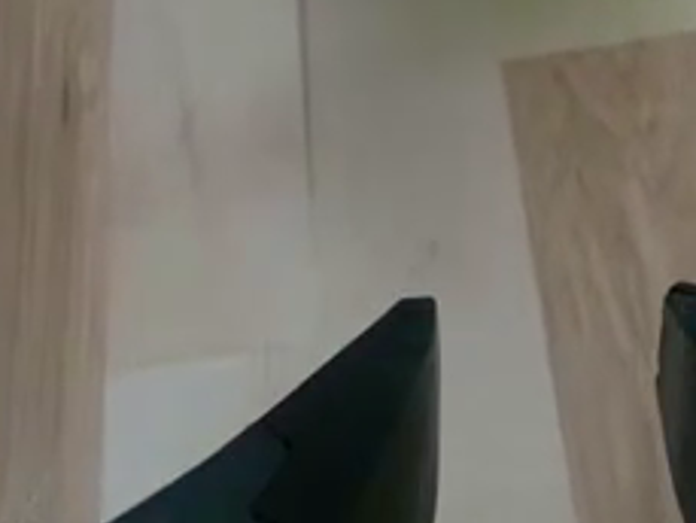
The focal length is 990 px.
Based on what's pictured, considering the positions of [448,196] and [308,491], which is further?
[448,196]

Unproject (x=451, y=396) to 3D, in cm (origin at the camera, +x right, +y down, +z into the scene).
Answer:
(2.0, 2.5, 19.0)

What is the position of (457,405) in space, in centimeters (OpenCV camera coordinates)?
(2.1, 2.7, 18.9)

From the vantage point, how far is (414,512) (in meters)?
0.087

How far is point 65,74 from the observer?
22.8 centimetres

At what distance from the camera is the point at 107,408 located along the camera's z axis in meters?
0.201

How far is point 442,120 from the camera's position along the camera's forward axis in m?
0.208

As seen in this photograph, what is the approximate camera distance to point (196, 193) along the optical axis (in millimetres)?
213

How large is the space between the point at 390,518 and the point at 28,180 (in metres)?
0.165

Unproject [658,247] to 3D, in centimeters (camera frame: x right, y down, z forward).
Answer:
(6.2, -0.3, 19.1)

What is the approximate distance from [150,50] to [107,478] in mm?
94

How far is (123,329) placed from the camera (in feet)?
0.676

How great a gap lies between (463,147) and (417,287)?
3.2cm

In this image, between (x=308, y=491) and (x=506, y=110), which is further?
(x=506, y=110)

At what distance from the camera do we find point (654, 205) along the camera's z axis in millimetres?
194

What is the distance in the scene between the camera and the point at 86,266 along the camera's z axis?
21.2 cm

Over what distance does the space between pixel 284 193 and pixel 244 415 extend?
1.82 inches

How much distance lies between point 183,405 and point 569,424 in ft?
0.244

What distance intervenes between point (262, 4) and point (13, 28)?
0.059 meters

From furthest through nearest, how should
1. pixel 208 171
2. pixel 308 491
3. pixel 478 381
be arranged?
pixel 208 171 > pixel 478 381 > pixel 308 491

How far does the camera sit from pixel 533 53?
20.9 cm

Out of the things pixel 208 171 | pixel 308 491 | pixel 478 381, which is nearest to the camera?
pixel 308 491
